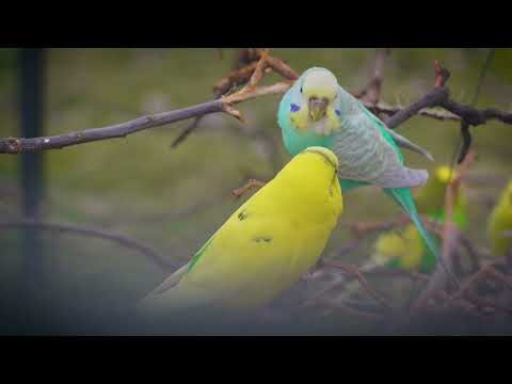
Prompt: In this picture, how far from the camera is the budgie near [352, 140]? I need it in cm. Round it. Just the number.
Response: 68

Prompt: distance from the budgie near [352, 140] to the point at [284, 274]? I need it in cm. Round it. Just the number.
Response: 11

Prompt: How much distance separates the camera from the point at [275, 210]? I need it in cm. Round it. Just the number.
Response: 61

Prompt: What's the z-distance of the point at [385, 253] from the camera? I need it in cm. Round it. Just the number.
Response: 90

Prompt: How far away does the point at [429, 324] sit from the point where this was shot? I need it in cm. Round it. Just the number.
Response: 63

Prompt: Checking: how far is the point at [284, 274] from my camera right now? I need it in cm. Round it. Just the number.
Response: 62

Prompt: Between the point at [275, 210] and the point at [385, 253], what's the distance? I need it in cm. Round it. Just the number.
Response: 30

